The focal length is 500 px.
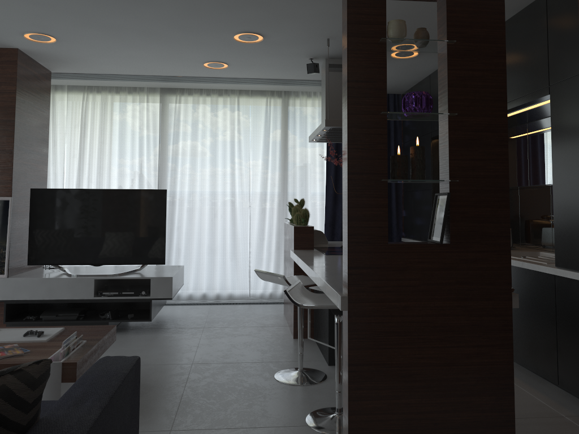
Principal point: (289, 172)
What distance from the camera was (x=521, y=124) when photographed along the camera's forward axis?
441cm

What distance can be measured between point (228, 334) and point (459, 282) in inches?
109

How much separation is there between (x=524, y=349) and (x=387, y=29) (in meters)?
2.56

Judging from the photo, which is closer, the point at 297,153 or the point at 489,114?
the point at 489,114

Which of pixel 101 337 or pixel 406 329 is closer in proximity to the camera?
pixel 406 329

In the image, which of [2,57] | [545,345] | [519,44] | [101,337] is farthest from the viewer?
[2,57]

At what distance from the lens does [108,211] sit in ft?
15.2

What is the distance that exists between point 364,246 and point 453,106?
732 mm

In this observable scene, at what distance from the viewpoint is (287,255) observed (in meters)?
4.94

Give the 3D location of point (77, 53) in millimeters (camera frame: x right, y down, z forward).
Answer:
(-1976, -1112, 4662)

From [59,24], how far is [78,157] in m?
2.41

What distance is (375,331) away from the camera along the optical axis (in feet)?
6.91

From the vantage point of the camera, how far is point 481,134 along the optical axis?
2209 millimetres

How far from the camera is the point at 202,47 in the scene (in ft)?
14.6

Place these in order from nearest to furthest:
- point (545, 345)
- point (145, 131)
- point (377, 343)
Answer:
point (377, 343) → point (545, 345) → point (145, 131)

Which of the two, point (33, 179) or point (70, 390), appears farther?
point (33, 179)

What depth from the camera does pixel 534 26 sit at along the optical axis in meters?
3.41

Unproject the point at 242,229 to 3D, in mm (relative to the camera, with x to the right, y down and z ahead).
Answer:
(-566, 695, 6055)

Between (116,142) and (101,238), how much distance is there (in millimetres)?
1779

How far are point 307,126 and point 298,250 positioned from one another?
235 centimetres

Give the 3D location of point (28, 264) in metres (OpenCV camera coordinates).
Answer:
(-2.37, 0.84, 4.54)

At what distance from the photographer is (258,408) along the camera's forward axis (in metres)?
2.81

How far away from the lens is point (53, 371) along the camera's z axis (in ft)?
8.26
